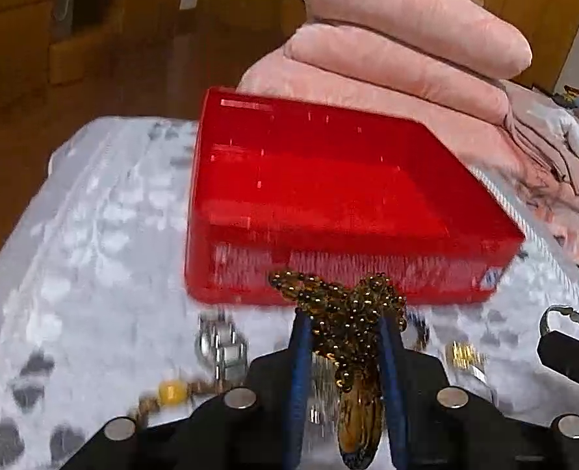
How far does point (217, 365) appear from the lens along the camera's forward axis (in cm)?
20.4

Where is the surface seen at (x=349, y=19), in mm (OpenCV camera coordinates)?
(138, -549, 903)

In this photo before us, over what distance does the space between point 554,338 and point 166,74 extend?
2.21 metres

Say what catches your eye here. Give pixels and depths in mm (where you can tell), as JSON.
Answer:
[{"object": "brown beaded necklace", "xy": [345, 304]}, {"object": "red plastic tray", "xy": [345, 193], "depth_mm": 405}, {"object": "amber pendant", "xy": [361, 427]}]

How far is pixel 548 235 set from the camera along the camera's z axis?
0.42 m

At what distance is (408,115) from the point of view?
2.886ft

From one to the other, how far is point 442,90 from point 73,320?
0.99m

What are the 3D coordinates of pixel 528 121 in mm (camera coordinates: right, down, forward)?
(671, -324, 954)

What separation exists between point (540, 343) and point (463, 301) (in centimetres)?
13.5

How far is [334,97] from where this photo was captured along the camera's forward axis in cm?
84.6

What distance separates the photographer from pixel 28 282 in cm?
22.7

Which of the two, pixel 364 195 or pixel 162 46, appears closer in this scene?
pixel 364 195

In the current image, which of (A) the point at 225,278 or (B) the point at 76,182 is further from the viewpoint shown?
(B) the point at 76,182

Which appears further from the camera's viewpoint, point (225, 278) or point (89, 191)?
point (89, 191)

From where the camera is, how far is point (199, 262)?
23.1 cm

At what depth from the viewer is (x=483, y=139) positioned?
87.7cm

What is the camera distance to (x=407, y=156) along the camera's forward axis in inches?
18.03

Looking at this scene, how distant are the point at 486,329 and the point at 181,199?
0.27 m
